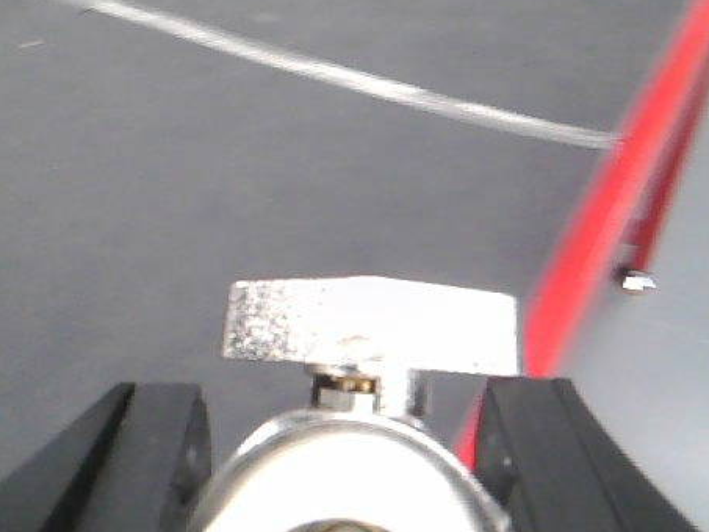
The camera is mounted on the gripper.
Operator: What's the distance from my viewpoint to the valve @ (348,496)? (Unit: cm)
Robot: about 10.1 cm
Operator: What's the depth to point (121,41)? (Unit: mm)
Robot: about 889 mm
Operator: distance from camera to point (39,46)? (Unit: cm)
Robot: about 89.1 cm
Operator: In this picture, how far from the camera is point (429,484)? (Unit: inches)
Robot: about 4.0 in
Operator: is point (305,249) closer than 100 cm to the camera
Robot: yes
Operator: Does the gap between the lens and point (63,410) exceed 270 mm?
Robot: yes
